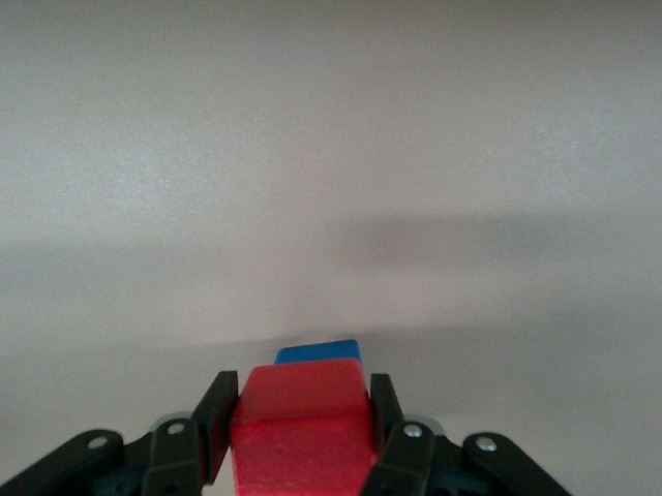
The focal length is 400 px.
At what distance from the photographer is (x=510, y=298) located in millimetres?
241

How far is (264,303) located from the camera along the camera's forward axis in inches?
9.50

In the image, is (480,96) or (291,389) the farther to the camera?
(480,96)

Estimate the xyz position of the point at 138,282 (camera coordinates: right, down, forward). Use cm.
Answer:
(-11.8, 2.0, 24.0)

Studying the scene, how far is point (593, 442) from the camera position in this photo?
0.826 feet

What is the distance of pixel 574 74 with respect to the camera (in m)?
0.225

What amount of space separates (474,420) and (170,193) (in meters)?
0.232

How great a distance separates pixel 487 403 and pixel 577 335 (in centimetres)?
6.9

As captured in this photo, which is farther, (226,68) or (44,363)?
(44,363)

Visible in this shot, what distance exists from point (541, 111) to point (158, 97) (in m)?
0.219

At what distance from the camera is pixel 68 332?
0.244 metres

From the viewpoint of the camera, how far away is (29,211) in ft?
0.772

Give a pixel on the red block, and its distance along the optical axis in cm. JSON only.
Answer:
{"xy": [299, 434], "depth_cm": 13.4}

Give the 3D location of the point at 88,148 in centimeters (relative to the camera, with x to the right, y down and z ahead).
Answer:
(-14.3, -5.9, 23.1)

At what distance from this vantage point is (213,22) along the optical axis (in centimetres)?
22.2

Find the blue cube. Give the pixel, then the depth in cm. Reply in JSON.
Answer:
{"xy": [318, 352], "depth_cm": 23.2}

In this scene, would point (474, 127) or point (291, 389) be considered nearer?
point (291, 389)

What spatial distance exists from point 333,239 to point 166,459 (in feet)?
0.504

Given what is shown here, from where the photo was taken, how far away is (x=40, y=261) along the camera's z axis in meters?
0.239
